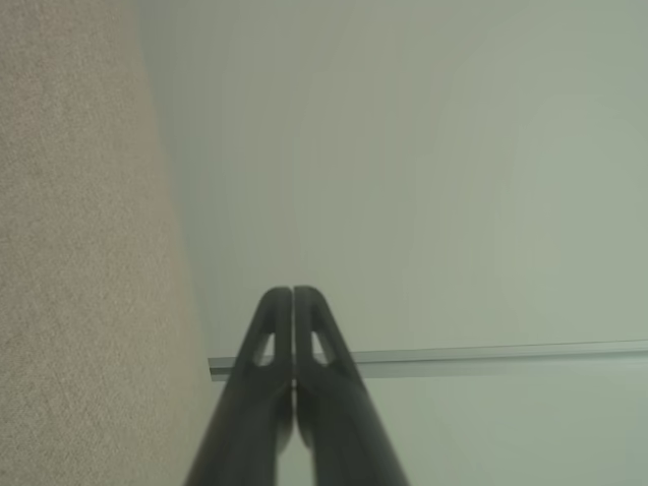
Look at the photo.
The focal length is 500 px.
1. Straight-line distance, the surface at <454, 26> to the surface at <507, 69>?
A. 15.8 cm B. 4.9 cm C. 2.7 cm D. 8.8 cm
D. 8.8 cm
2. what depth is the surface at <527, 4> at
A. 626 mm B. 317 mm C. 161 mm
A. 626 mm
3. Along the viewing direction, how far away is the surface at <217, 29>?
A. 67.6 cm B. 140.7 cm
A. 67.6 cm
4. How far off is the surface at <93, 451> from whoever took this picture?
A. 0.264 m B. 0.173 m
A. 0.264 m
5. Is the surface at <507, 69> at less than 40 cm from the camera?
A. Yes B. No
B. No
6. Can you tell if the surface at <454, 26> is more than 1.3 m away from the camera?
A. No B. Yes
A. No
